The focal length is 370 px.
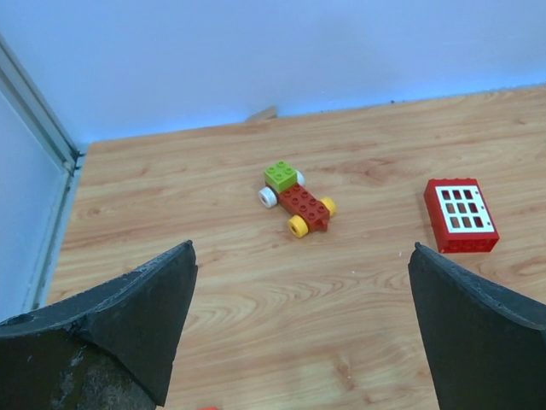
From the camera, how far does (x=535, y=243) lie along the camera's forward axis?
1.419 ft

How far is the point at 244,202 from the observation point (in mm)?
519

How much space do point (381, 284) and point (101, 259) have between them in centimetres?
34.7

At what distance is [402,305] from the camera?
0.40 meters

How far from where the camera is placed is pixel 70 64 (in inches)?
21.59

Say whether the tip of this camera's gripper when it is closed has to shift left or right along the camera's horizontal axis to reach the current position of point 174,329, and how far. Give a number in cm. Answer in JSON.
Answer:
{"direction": "left", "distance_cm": 4.5}

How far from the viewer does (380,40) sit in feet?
1.87

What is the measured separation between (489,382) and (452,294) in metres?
0.03

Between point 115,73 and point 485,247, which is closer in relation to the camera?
point 485,247

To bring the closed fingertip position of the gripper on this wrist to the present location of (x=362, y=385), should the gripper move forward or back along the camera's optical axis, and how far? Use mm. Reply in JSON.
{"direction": "forward", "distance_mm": 206}

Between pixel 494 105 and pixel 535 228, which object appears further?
pixel 494 105

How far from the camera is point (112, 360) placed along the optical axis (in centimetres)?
8.7

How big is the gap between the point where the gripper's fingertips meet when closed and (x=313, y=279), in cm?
29.5

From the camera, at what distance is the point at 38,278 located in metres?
0.49

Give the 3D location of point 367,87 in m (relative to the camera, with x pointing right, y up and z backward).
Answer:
(0.165, 0.204, -0.631)

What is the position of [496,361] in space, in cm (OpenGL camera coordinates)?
(5.1, -3.5, -7.8)

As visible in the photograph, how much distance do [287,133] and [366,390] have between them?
1.304 feet

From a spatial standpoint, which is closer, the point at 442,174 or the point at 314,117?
the point at 442,174

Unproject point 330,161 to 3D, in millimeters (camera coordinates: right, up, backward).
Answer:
(88, 67, -556)

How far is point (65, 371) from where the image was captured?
71mm

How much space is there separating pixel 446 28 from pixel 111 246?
592 millimetres

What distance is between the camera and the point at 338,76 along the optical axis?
1.995 feet

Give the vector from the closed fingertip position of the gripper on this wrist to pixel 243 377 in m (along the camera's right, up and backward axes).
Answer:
(-0.041, -0.154, -0.224)

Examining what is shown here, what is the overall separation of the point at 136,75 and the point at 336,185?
1.122ft

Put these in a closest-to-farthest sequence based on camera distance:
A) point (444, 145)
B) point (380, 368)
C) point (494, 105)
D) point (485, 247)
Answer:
point (380, 368)
point (485, 247)
point (444, 145)
point (494, 105)

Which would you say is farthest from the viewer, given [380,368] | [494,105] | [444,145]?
[494,105]

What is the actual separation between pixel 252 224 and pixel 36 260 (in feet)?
0.96
